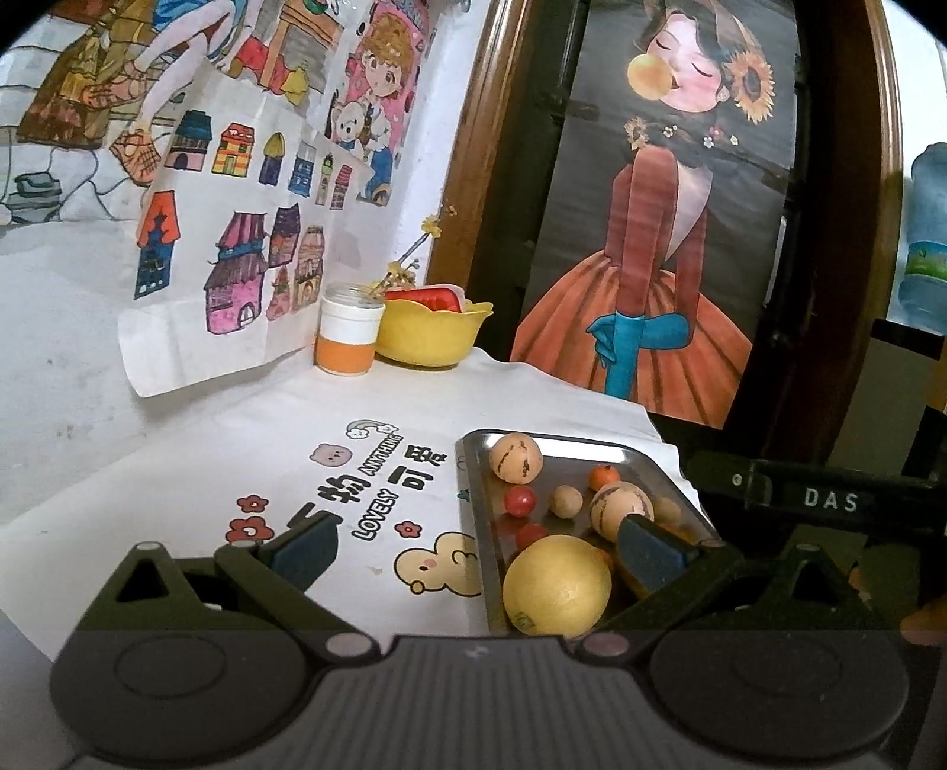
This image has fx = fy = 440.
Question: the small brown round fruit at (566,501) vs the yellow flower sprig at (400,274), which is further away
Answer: the yellow flower sprig

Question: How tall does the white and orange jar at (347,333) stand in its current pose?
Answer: 0.100 meters

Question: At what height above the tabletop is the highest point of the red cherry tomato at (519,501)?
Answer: 0.021 meters

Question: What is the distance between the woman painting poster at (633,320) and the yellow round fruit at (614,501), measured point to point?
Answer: 0.759 meters

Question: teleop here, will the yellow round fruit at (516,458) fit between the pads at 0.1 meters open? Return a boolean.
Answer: true

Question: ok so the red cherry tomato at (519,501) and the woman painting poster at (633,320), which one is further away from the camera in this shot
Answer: the woman painting poster

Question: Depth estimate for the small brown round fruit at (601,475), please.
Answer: 0.380 meters

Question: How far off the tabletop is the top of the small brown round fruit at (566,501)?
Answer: 0.024 meters

